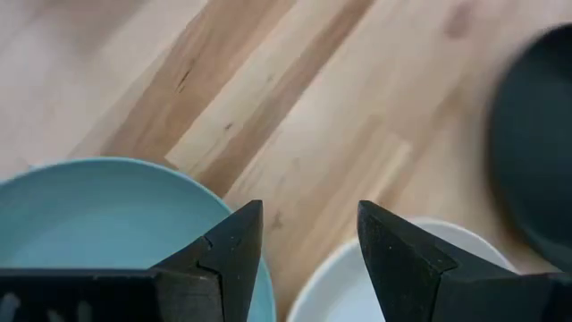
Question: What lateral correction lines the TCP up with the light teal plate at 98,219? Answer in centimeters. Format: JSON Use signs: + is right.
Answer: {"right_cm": -12.5}

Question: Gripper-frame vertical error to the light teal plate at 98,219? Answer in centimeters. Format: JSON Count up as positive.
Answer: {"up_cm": -3.6}

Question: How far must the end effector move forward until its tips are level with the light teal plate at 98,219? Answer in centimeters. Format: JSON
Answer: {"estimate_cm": 5.5}

